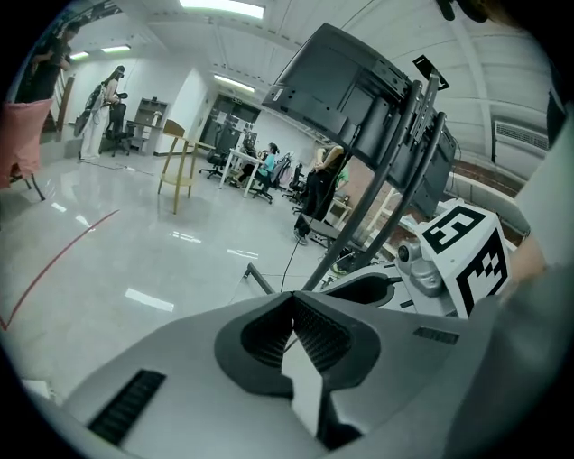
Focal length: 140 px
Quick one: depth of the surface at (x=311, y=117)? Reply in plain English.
Approximately 1.4 ft.
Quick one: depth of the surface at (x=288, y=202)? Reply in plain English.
Approximately 13.8 ft.
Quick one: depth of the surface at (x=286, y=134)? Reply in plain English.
Approximately 13.5 ft.
